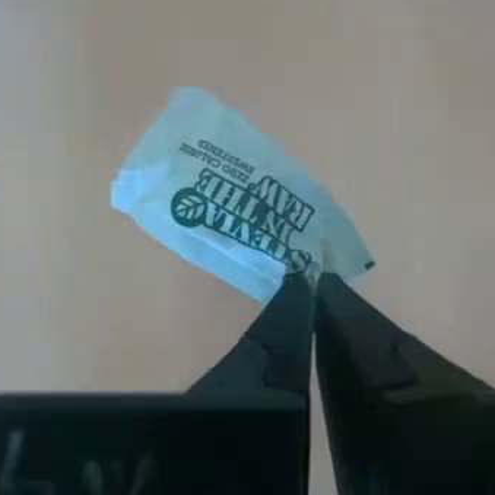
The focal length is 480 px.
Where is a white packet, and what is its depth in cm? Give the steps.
Pixel: (227, 200)
Opposite edges: (206, 269), (290, 156)
Apparent span = √((290 - 206)² + (269 - 156)²) = 141 px
Physical span ≈ 3.4 cm
Depth = focal length · physical span / apparent span = 480 · 3.4 / 141 = 11.6 cm
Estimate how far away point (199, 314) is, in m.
0.17
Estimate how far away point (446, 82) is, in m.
0.17
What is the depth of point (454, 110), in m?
0.17
